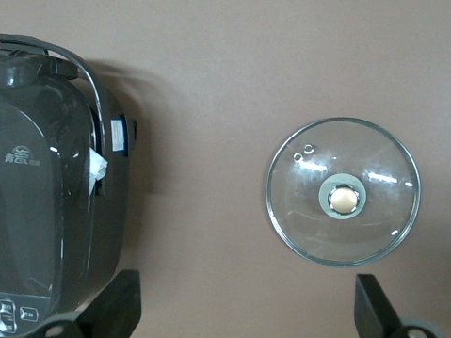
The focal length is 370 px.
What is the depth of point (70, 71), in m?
0.477
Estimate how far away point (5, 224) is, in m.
0.425
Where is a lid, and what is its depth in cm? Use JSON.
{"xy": [344, 189], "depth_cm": 52.8}
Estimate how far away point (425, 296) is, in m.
0.589
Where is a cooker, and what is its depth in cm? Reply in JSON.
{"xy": [34, 218], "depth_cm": 42.1}
